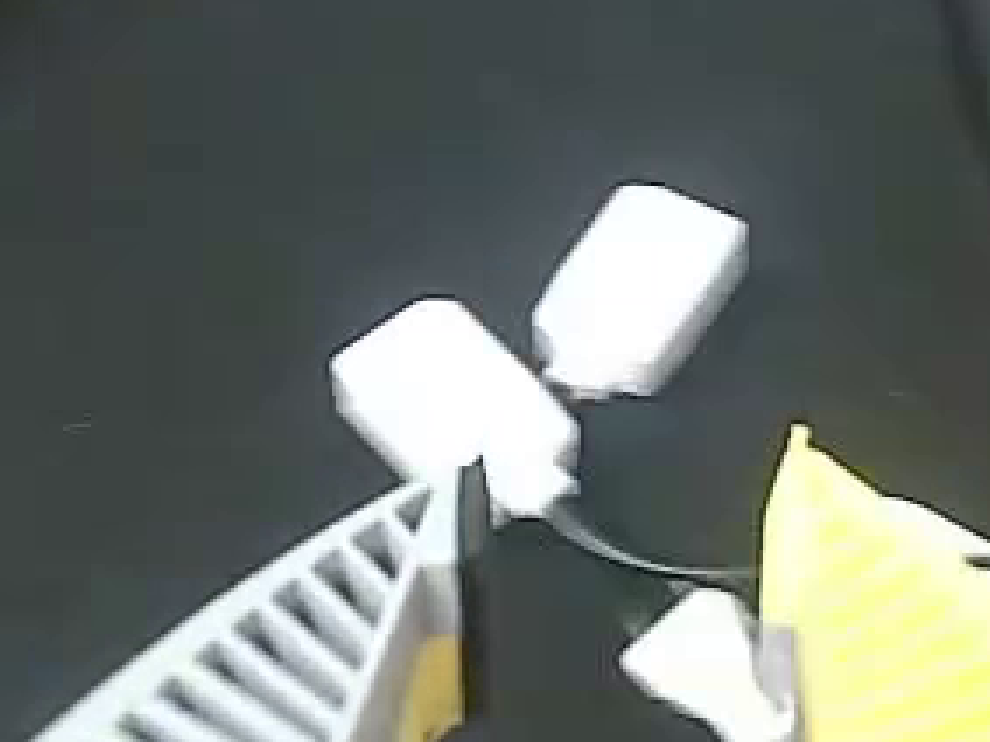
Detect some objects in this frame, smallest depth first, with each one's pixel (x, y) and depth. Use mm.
white power plug: [432, 390]; 362 mm
white power plug: [638, 288]; 387 mm

